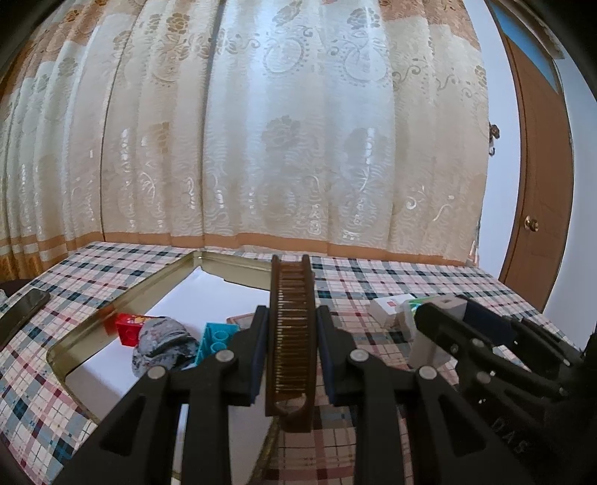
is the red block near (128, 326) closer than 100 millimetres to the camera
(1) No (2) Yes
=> (1) No
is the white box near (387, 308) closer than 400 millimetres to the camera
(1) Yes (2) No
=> (1) Yes
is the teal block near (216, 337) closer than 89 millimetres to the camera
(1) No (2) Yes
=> (1) No
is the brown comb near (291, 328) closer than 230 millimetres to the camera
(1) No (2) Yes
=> (2) Yes
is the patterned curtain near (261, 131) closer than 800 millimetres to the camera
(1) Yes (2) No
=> (1) Yes
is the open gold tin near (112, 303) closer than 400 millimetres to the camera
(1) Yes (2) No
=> (1) Yes
